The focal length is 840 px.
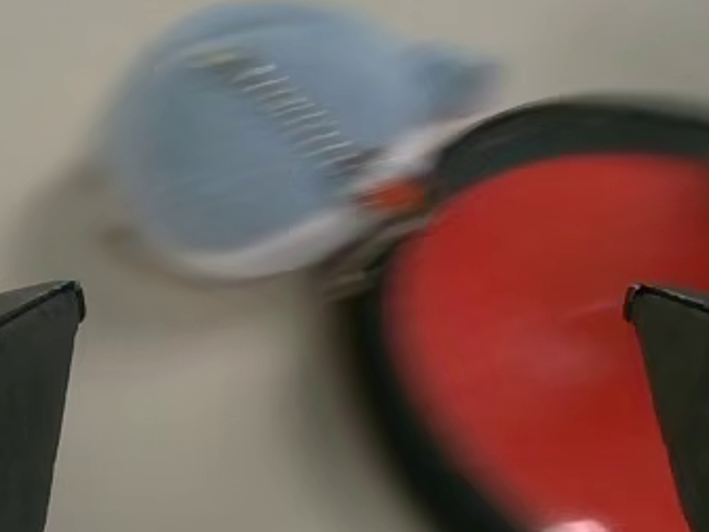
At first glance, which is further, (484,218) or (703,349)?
(484,218)

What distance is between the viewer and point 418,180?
9.36 inches

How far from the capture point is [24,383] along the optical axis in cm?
8.0

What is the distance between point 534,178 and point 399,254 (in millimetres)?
54

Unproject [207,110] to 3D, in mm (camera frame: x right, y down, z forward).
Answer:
(-39, -41, 218)

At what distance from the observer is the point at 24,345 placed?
0.264 ft

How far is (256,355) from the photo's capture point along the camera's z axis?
0.720 ft

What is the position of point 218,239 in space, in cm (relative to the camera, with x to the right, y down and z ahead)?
(-3.6, -0.7, 21.6)

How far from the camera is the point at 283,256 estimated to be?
22.1 cm

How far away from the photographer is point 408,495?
0.20 meters

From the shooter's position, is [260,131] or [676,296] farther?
[260,131]

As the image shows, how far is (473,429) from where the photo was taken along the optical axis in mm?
197

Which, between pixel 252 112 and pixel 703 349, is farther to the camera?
pixel 252 112

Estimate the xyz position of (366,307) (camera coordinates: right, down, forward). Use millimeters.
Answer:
(3, 11, 226)

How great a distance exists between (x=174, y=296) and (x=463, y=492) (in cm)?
9.4

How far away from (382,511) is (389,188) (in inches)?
3.32

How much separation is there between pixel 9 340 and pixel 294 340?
0.488 ft

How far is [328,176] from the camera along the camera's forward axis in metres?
0.22

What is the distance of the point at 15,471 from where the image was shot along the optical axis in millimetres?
77

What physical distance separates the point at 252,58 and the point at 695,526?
0.556ft

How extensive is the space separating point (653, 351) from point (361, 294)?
0.13 metres
